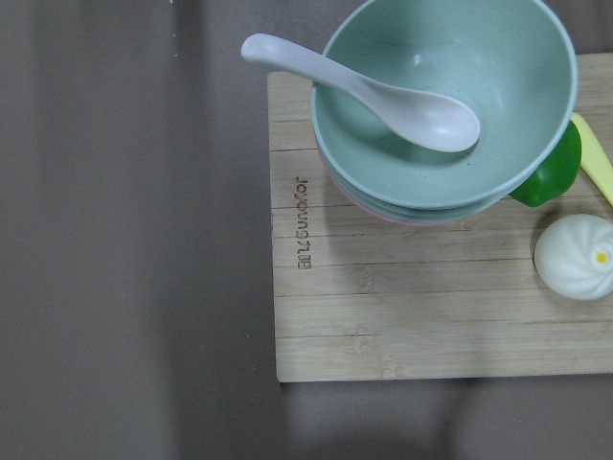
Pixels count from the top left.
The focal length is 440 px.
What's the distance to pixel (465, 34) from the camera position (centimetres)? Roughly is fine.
It's 27 centimetres away.
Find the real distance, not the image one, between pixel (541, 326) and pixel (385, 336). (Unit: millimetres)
My estimate is 116 millimetres.
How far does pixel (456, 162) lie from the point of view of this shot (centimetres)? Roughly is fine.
28 centimetres or so.
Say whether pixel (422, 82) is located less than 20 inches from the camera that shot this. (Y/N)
Y
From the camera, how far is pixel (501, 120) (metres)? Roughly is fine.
Approximately 0.27 metres.
